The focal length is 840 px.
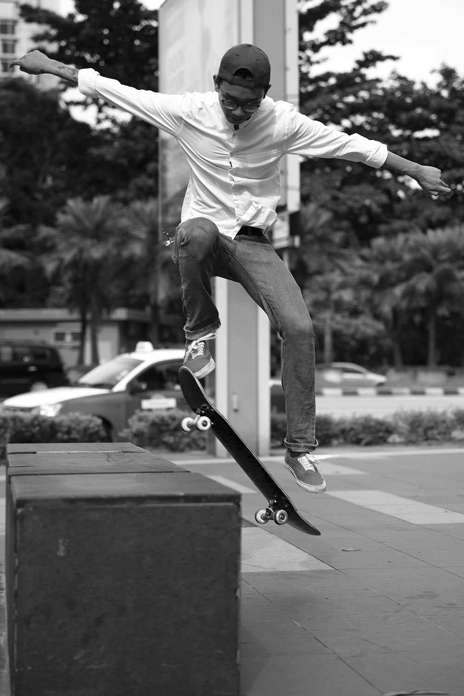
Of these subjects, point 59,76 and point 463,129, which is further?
point 463,129

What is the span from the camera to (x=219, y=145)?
14.0 feet

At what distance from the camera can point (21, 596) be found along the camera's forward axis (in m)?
2.59

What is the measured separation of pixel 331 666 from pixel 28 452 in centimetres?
193

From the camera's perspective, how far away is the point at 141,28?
1368 inches

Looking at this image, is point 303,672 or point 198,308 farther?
point 198,308

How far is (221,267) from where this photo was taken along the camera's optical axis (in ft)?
14.4

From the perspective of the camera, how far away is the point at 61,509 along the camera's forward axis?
2627mm

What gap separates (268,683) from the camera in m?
3.06

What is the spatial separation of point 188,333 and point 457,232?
3097 cm

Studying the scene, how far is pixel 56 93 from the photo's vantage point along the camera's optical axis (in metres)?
44.8

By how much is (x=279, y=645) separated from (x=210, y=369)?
150 cm

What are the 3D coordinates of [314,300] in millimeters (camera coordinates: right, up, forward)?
(3504, 2004, 35938)

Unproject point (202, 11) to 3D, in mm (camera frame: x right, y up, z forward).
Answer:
(-394, 4427, 11109)

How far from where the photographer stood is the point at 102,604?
8.80 ft

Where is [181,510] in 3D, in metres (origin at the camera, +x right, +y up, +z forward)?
(-0.16, -0.52, 2.72)

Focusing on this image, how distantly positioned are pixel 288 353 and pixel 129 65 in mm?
32737

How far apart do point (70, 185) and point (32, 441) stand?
31.2 m

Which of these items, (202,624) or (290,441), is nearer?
(202,624)

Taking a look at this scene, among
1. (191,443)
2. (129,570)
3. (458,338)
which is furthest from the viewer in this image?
(458,338)

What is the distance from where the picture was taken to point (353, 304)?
37844 millimetres

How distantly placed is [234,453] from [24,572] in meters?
1.69

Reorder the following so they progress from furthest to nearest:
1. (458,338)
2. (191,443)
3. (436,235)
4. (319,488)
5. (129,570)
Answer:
(458,338)
(436,235)
(191,443)
(319,488)
(129,570)
